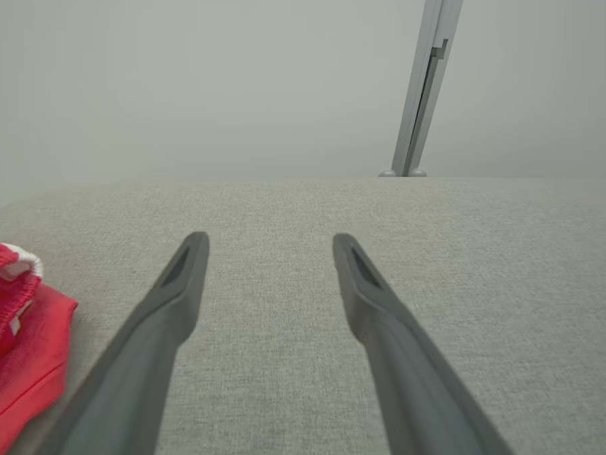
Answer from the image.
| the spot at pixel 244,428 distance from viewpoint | 16.6cm |
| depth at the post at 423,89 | 65.2cm |
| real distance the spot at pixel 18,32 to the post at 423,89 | 75.8cm |
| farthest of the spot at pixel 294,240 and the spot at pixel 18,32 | The spot at pixel 18,32 |
